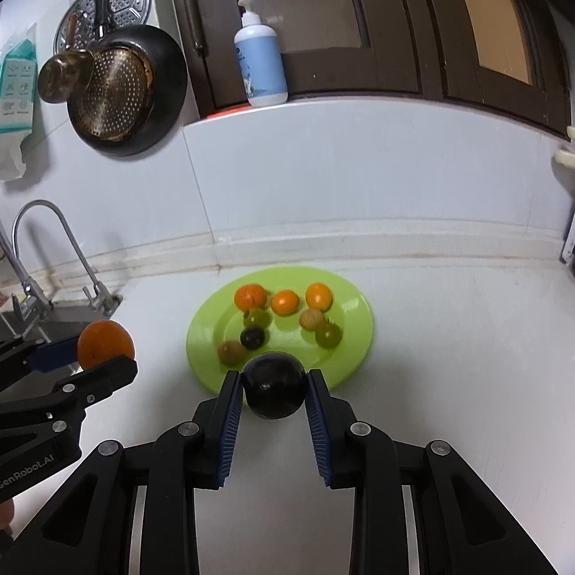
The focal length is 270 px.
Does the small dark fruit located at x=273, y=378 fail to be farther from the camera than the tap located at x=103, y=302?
Yes

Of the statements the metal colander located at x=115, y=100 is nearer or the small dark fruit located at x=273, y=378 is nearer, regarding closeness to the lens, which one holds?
The small dark fruit is nearer

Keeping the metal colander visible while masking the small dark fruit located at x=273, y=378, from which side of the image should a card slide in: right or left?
Right

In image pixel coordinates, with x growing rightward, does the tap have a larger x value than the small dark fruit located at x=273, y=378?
No

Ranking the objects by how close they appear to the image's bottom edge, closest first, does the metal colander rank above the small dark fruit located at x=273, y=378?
No

